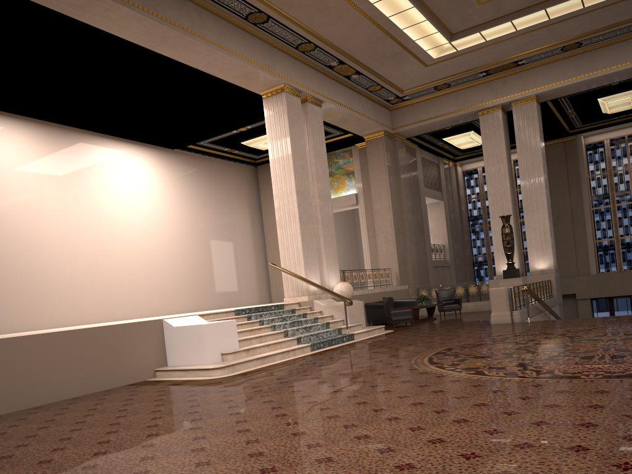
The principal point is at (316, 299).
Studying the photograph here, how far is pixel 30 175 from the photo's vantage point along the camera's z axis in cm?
1366

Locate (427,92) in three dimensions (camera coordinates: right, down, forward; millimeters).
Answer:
(3618, -6708, 17660)

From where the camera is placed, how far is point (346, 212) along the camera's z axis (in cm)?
2751

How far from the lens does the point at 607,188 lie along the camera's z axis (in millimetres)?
21979

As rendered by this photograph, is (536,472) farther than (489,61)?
No

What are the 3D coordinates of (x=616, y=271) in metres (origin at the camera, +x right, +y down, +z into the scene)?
(12.14, -1.14, 21.99)

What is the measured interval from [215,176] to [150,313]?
5840mm

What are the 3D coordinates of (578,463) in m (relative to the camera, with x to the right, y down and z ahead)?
(1.44, 0.90, 2.97)

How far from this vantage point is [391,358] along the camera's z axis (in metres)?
8.20

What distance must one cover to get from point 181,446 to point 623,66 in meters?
16.2

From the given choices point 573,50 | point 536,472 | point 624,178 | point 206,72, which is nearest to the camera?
point 536,472

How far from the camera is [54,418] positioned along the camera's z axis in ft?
20.5

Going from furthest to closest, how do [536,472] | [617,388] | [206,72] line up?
[206,72]
[617,388]
[536,472]

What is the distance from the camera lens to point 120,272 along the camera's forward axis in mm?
15673

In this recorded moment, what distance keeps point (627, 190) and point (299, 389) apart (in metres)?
20.4

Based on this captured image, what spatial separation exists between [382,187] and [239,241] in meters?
5.66

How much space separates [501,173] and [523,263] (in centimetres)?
791

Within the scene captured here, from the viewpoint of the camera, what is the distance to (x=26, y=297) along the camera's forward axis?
1329 centimetres

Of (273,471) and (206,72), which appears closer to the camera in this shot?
(273,471)

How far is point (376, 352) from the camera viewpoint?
30.6 ft

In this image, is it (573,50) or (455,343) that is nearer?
(455,343)

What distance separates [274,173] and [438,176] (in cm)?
1117

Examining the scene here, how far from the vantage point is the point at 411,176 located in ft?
65.7
